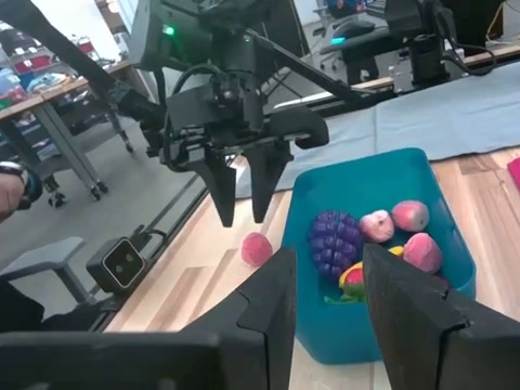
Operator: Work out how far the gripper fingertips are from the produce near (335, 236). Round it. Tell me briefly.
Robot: approx 20 cm
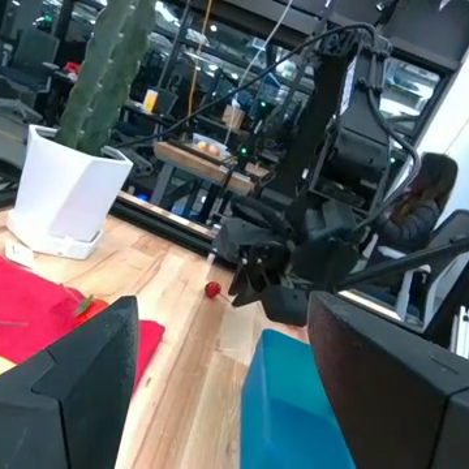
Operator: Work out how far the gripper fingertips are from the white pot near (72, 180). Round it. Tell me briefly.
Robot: approx 44 cm
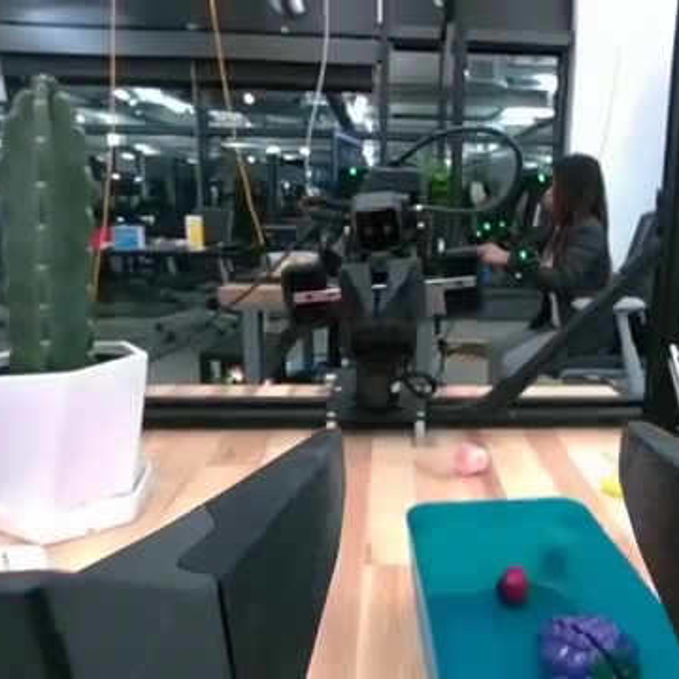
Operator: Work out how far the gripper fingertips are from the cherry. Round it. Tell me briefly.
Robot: approx 35 cm
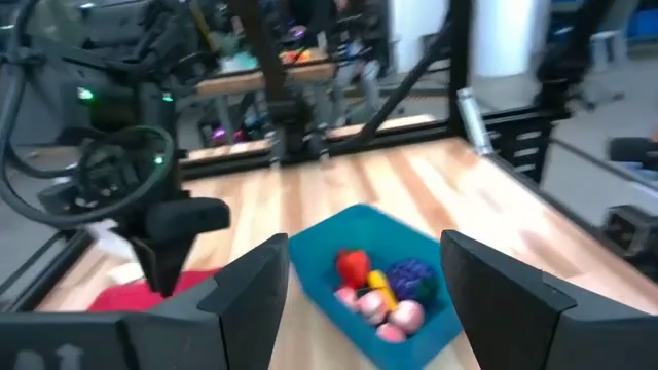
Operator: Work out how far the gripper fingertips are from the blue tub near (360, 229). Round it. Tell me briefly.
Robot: approx 34 cm
